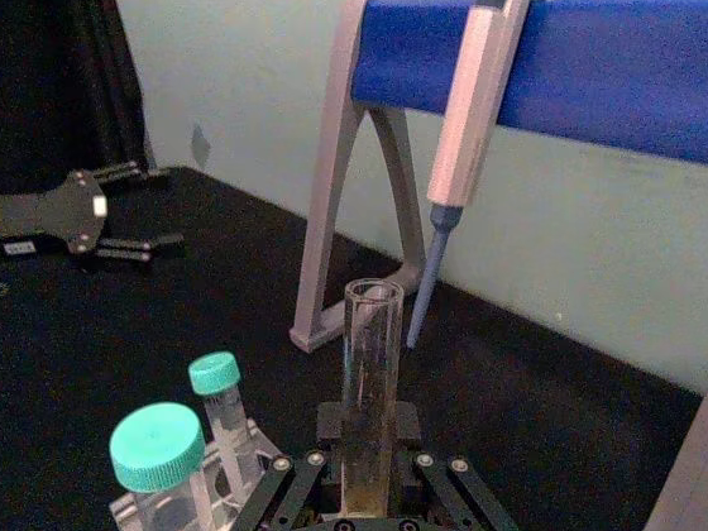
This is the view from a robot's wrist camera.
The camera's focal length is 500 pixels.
* **camera-to-point (611, 125) distance (inches):** 9
* **point (283, 448) vs point (286, 472) farther:** point (283, 448)
* **point (628, 250) camera depth (inches):** 15
* **point (301, 106)/point (621, 10) farther from lens:** point (301, 106)
* **sensor-to-point (56, 207) distance (inches):** 14
* **distance between point (286, 472) and point (301, 106) (inches):** 21
* **point-to-point distance point (628, 250)–point (56, 207) (inches):** 17
* **straight-line distance point (283, 448) to point (621, 10) (inches):** 12
